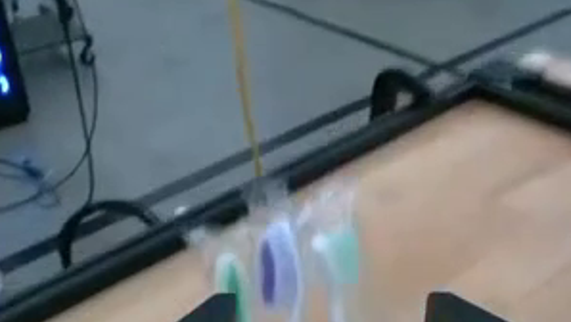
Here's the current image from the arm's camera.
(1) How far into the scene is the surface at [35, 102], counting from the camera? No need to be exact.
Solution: 103in
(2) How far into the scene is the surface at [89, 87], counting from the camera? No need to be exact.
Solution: 107in
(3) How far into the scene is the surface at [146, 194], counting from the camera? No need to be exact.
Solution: 80in
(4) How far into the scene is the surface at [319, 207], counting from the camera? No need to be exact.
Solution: 20in
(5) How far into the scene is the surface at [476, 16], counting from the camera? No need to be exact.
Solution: 135in
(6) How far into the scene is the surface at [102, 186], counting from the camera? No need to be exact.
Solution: 82in
